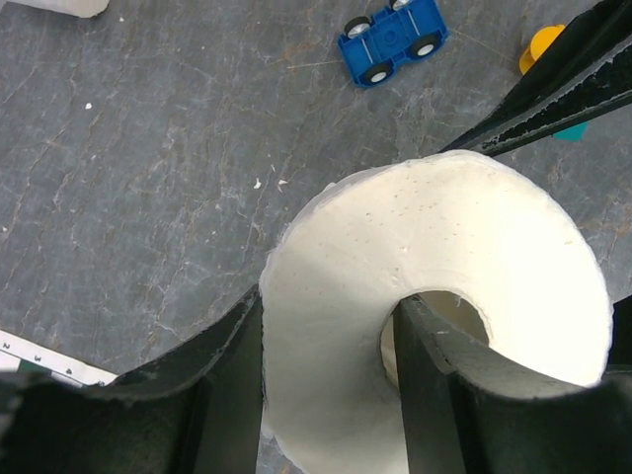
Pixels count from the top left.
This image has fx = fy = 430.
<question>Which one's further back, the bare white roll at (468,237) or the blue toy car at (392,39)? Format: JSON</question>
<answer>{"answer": "blue toy car"}</answer>
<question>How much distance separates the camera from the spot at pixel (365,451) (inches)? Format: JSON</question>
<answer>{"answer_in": 5.4}</answer>
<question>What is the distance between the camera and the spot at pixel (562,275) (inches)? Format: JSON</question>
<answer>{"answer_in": 4.8}</answer>
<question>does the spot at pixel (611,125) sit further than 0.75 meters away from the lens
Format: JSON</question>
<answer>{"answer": false}</answer>
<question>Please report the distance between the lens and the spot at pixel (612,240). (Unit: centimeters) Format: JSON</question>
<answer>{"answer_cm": 37.8}</answer>
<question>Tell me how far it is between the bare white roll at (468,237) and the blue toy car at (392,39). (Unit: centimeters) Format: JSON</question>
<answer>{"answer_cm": 32.8}</answer>
